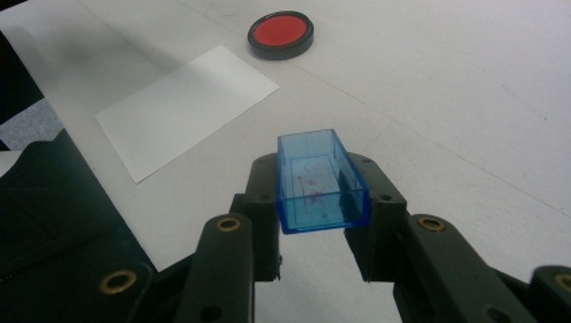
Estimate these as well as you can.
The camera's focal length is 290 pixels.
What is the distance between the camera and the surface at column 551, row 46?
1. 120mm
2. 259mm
2
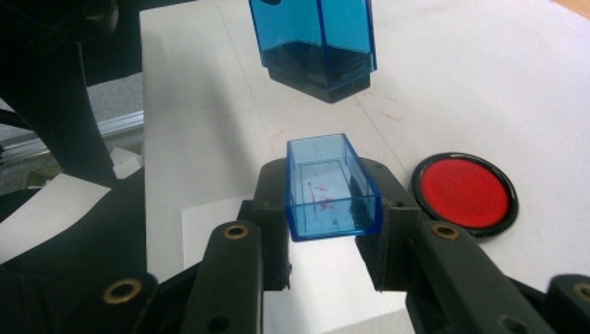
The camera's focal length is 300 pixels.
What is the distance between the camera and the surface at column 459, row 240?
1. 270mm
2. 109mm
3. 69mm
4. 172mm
3
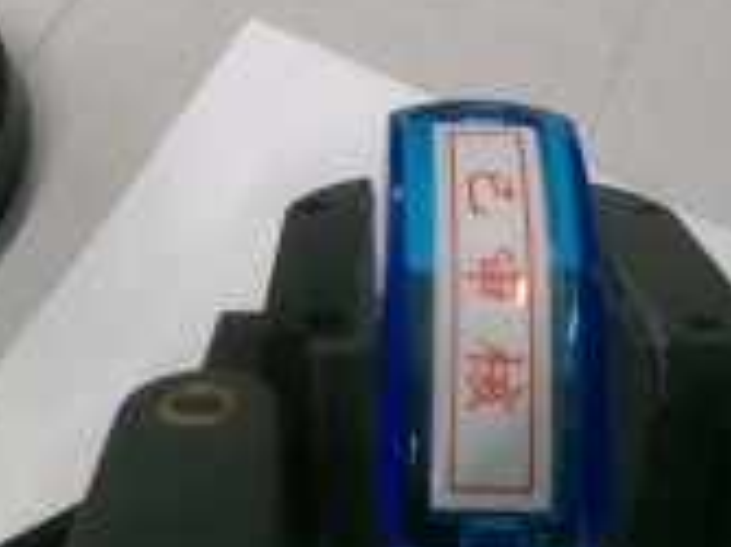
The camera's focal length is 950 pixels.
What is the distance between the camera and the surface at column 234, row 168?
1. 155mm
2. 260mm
1
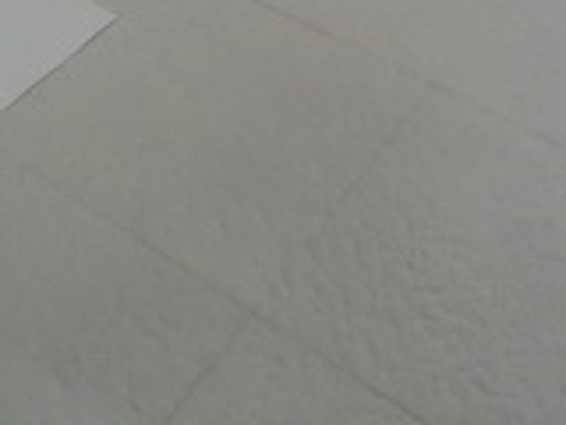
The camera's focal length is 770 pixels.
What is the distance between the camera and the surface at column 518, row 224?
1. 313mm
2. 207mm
2
